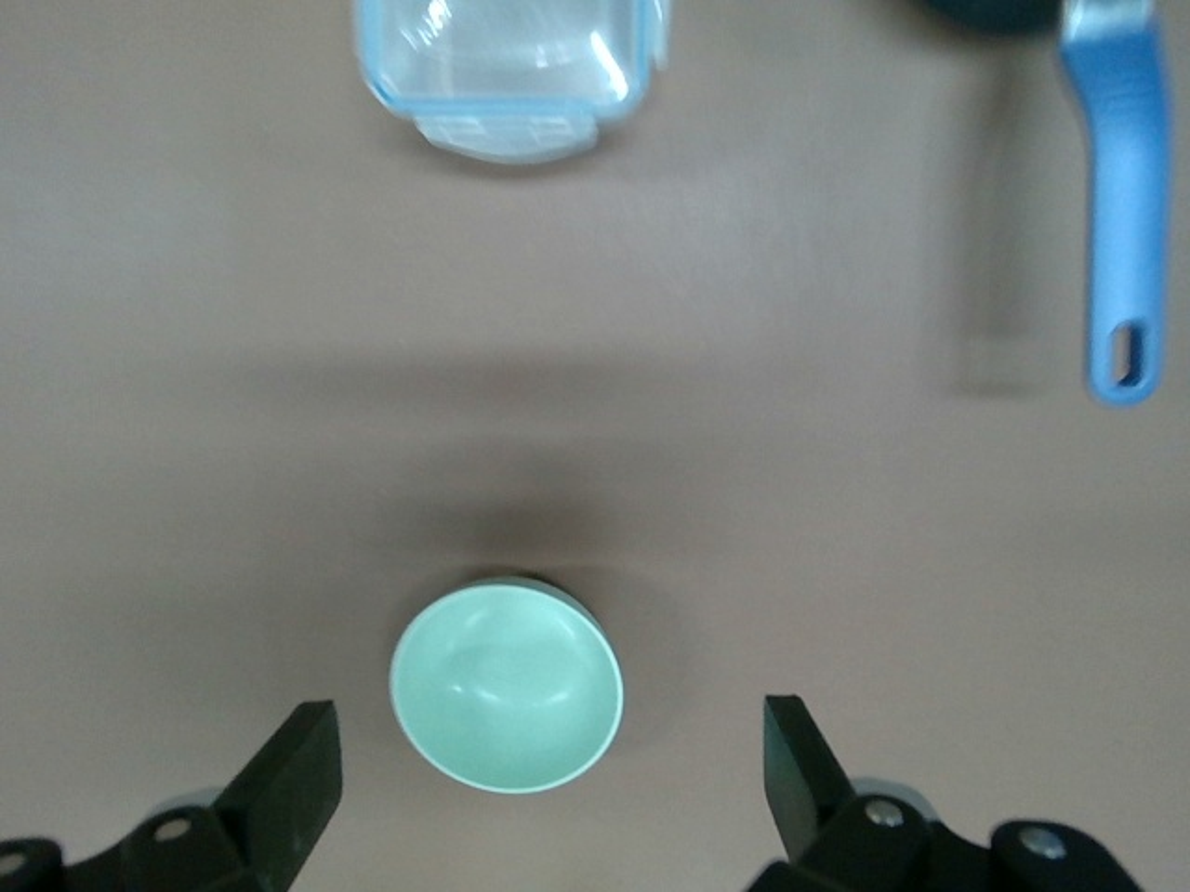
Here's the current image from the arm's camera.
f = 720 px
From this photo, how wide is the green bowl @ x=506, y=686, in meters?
0.131 meters
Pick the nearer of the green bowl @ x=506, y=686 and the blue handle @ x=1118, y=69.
the blue handle
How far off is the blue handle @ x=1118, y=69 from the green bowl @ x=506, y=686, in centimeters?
43.9 centimeters
